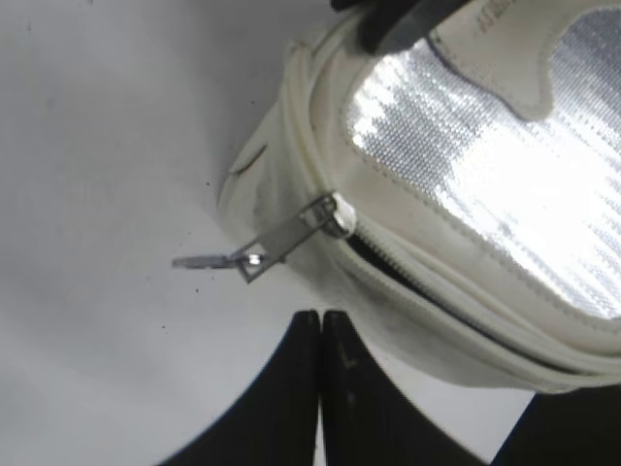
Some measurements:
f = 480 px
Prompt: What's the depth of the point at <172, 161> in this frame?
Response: 245 mm

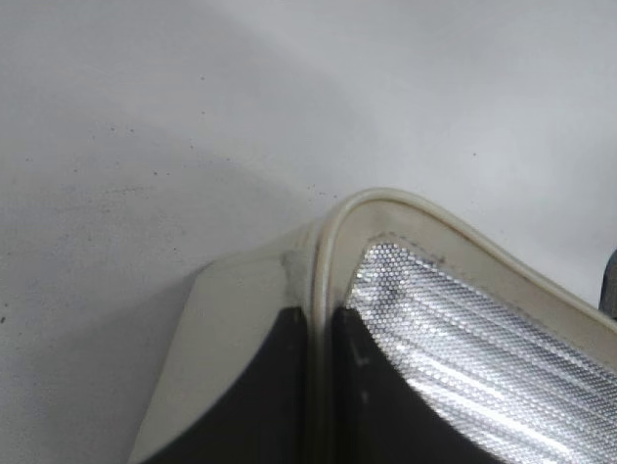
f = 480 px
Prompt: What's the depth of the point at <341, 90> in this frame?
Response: 301 mm

